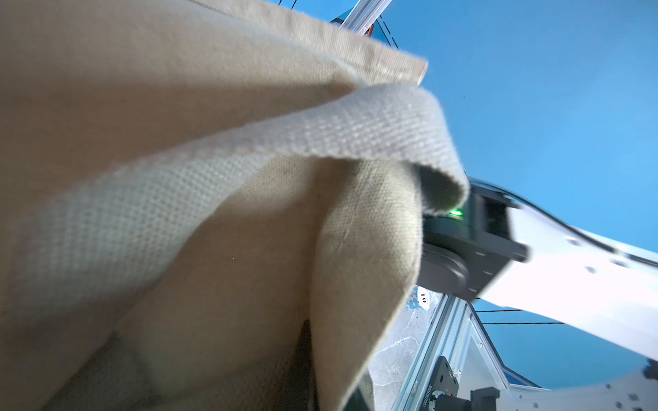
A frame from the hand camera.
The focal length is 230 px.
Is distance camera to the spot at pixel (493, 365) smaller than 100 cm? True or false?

True.

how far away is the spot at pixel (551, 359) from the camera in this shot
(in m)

0.578 m.

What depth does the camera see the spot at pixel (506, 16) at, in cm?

43.8 cm.

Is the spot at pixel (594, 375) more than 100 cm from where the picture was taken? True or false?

False.

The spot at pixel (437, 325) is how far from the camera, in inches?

21.4 in.

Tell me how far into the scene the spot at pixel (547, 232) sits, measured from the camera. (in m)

0.155 m.

